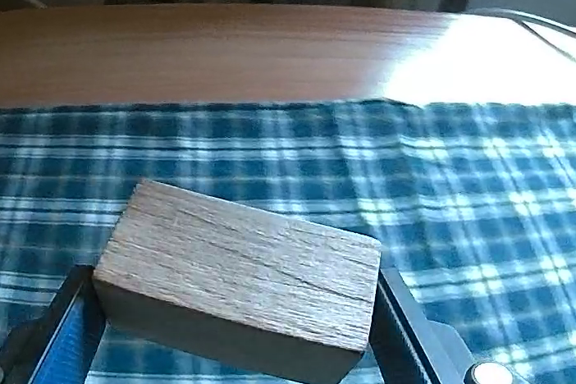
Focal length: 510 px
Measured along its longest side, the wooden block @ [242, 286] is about 2.3 inches.
